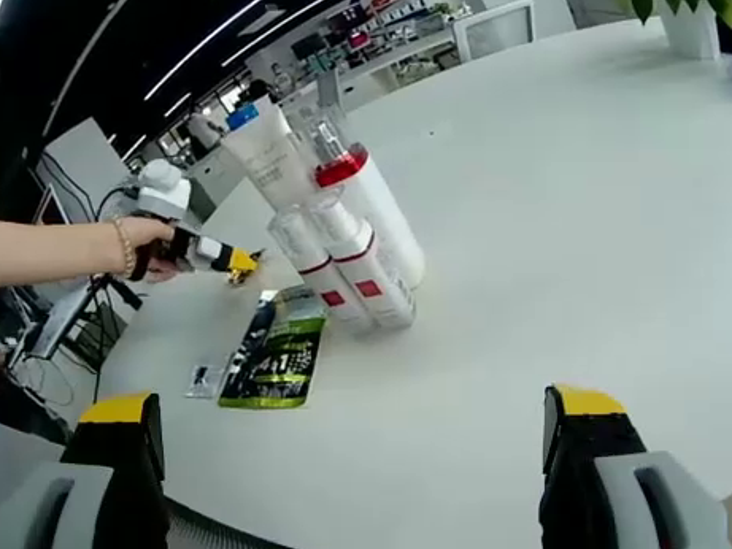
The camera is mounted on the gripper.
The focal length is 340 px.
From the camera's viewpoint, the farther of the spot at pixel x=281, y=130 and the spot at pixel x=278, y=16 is the spot at pixel x=278, y=16.
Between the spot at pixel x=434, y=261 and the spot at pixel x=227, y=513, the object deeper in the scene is the spot at pixel x=434, y=261.
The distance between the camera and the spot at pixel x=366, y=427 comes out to 21.1 centimeters.
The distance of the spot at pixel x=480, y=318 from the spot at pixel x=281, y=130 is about 20.1 centimeters.
